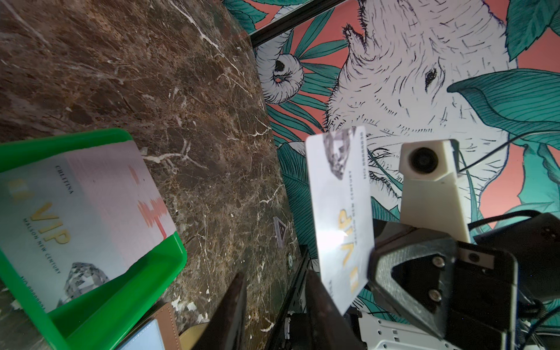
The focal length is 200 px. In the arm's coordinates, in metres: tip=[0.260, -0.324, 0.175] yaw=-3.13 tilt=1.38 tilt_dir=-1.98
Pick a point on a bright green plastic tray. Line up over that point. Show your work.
Bright green plastic tray: at (92, 322)
Going straight down, the gripper lands at: (77, 300)
Gap right in the picture ≈ 0.013 m
Gap up in the picture ≈ -0.012 m
Picture right, in the arm's axes = (cos(yaw), sin(yaw)) = (cos(-3.13), sin(-3.13)) = (-1.000, -0.012)
Picture up, in the arm's axes = (-sin(yaw), cos(yaw)) = (0.012, -1.000)
Move = gap right · picture right + gap up · picture up = 0.013 · (-1.000, -0.012) + (-0.012) · (0.012, -1.000) = (-0.013, 0.012) m
Target = tip + move = (0.260, -0.324) + (-0.013, 0.012) = (0.247, -0.312) m
Distance to move = √((-0.013)² + 0.012²) = 0.018 m
Lined up already (within 0.02 m)? 0.018 < 0.02, so yes
